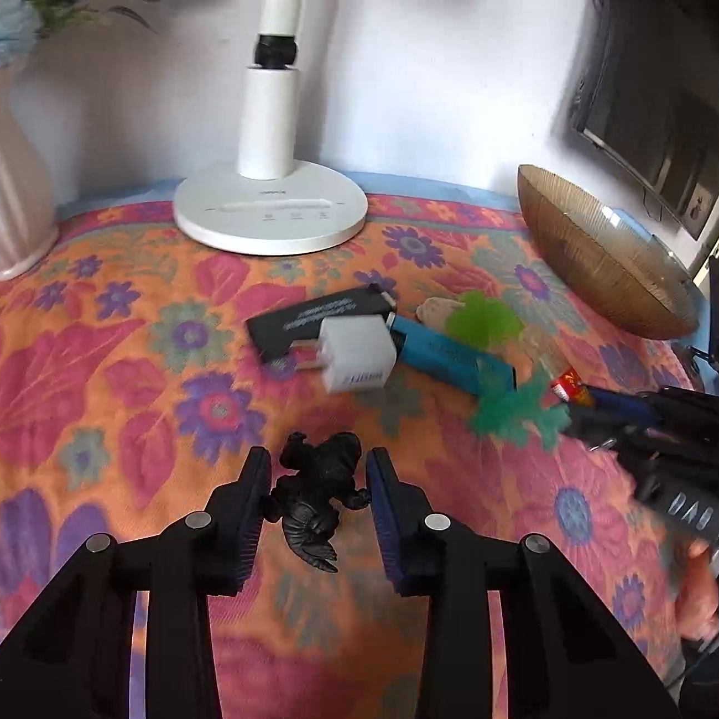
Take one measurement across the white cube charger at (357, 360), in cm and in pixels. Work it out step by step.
Real size ≈ 3.3 cm
Endpoints: (353, 317), (361, 389)
Apparent size = √((361 - 353)² + (389 - 317)²) = 72 px
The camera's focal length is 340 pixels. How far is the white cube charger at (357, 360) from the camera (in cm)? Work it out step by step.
Distance = focal length × real size / apparent size = 340 × 3.3 / 72 = 15.6 cm
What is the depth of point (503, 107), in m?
0.298
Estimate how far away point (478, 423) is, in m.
0.158
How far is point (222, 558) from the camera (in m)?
0.067
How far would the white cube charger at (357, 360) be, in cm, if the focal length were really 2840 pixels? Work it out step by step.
Distance = focal length × real size / apparent size = 2840 × 3.3 / 72 = 130.2 cm
